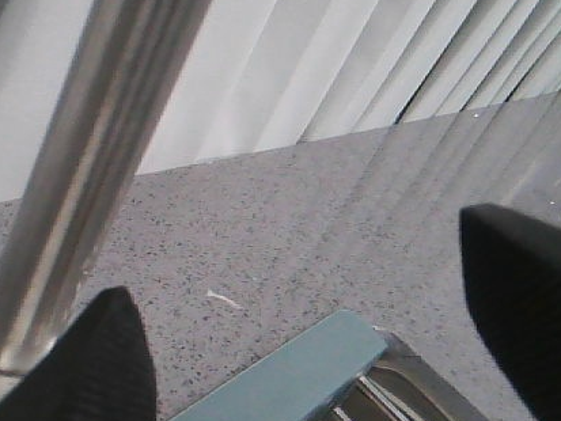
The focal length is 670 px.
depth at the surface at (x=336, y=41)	53.2 cm
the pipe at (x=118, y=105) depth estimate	14.2 cm
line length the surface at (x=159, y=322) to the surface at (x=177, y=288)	3.0 cm
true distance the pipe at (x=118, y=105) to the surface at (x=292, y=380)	23.7 cm
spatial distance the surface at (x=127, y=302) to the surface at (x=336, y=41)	45.3 cm
